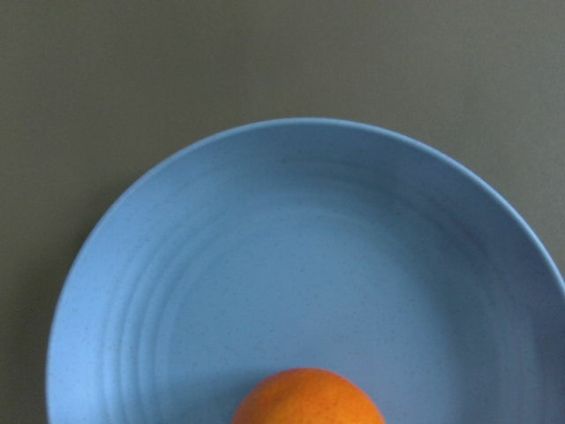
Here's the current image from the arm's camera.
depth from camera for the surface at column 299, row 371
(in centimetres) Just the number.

17.4

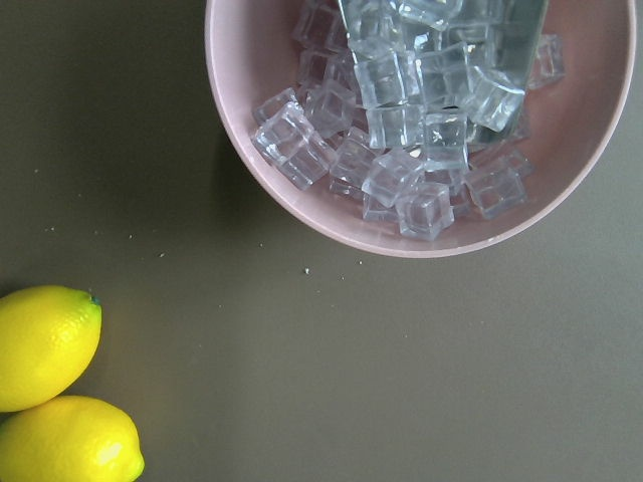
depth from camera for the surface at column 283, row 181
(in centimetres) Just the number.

24.1

